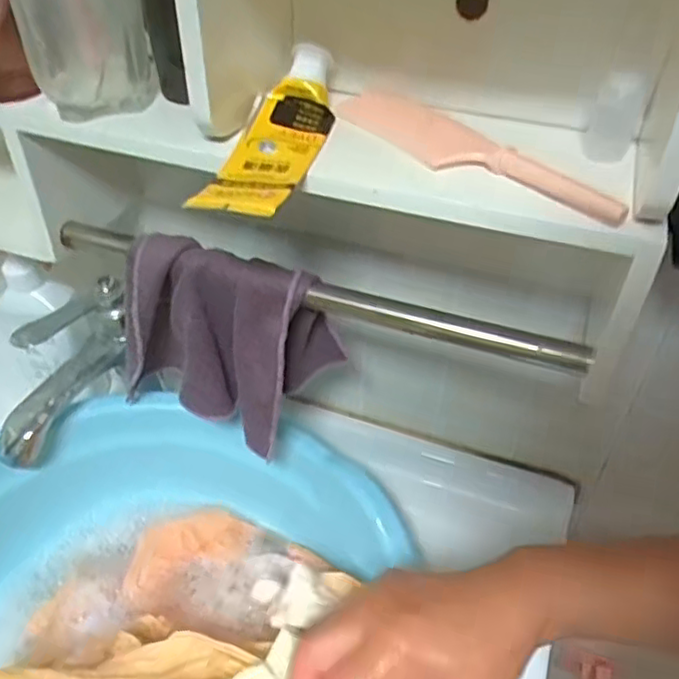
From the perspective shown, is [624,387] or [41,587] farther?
[41,587]

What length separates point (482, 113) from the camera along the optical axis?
15.78 inches

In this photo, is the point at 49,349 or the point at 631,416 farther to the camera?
the point at 49,349

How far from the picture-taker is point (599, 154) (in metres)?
0.396

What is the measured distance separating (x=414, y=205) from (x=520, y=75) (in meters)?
0.133

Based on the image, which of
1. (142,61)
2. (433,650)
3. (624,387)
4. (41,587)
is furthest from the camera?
(41,587)

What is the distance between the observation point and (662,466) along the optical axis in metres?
0.544

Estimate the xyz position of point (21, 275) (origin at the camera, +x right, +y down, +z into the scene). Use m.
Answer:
(-0.281, -0.057, 0.565)

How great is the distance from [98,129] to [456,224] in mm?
222

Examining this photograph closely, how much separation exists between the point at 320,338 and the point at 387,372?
0.414 feet

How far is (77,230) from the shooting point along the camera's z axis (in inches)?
18.48

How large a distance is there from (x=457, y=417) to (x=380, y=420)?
7.9 cm

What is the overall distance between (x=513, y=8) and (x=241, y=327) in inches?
9.98

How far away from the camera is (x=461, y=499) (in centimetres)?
61.3

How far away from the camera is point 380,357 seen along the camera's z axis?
0.574 metres

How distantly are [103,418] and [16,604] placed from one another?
17.0 cm

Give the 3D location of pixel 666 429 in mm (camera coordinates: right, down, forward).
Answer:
(258, 71, 511)

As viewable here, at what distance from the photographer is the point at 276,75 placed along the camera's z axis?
1.342 ft

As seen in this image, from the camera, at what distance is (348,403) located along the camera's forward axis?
631 millimetres

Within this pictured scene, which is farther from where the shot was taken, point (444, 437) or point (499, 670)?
point (444, 437)

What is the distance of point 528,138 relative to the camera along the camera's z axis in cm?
40.4

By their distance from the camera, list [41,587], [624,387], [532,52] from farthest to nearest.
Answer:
1. [41,587]
2. [624,387]
3. [532,52]

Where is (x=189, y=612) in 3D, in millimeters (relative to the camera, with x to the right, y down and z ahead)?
(-123, 224, 535)
